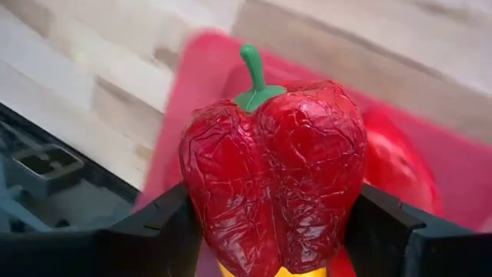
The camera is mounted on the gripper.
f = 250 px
Query: Is the gripper more to the left than the pink basket at x=430, y=155 is?
Result: Yes.
Query: State the lateral offset of the red pepper at x=273, y=177 with respect to the gripper tips. Reply in plain English.
Result: My estimate is 3 mm left.
Query: How much reach is still needed along the approach axis to get level with the pink basket at x=430, y=155? Reply in plain English.
Result: Close to 78 mm.
